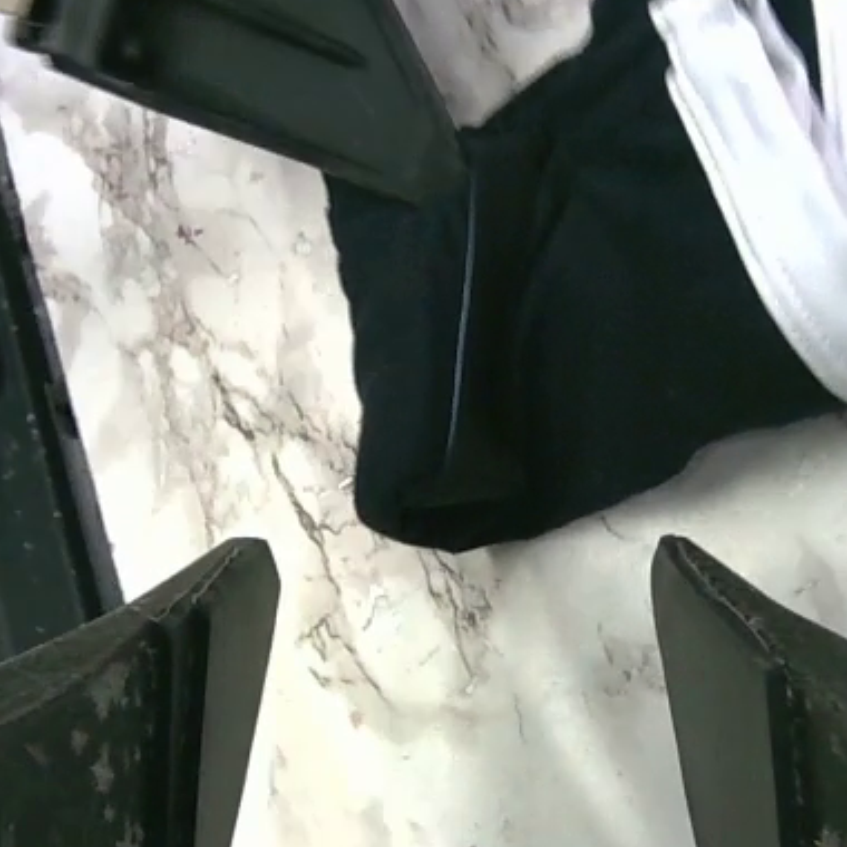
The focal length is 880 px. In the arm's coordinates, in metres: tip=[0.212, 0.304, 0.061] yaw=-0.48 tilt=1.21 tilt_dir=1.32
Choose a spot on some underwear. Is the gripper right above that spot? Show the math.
Underwear: at (625, 330)
Spot straight below the gripper: (585, 586)
Gap right in the picture ≈ 0.020 m
Gap up in the picture ≈ 0.048 m
Picture right, in the arm's axes = (cos(yaw), sin(yaw)) = (cos(-0.48), sin(-0.48)) = (0.887, -0.462)
Picture up, in the arm's axes = (-sin(yaw), cos(yaw)) = (0.462, 0.887)
Move = gap right · picture right + gap up · picture up = 0.020 · (0.887, -0.462) + 0.048 · (0.462, 0.887) = (0.040, 0.033) m
New position = tip + move = (0.212, 0.304) + (0.040, 0.033) = (0.252, 0.337) m
Distance to move = √(0.040² + 0.033²) = 0.052 m
Lined up (within 0.02 m)? 0.052 ≥ 0.02, so no
